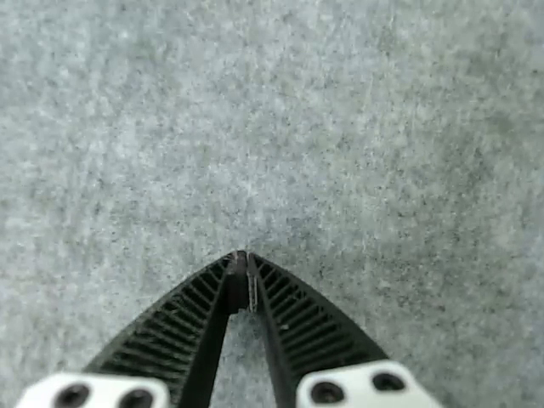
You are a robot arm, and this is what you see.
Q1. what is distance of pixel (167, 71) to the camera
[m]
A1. 0.139

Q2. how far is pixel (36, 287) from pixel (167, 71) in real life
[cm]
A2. 9.2

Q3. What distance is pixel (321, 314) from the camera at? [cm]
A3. 9.5

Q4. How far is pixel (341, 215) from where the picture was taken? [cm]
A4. 13.3

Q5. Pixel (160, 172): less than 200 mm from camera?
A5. yes

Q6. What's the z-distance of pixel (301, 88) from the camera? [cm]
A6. 13.4

